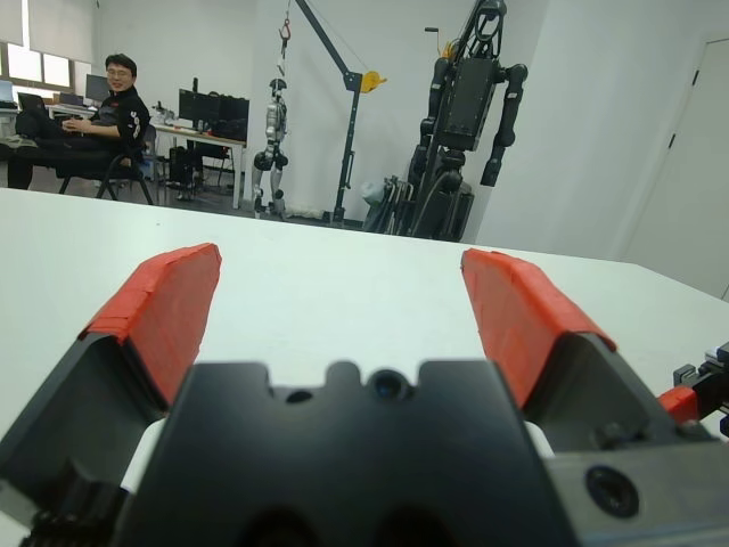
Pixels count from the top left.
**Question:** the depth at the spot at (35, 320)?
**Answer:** Looks like 25.4 cm.

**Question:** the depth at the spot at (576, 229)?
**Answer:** Looks like 320.2 cm.

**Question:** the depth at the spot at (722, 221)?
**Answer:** Looks like 241.2 cm.

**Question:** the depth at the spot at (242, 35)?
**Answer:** Looks like 339.3 cm.

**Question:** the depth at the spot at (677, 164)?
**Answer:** Looks like 278.0 cm.

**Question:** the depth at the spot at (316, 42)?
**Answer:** Looks like 301.6 cm.

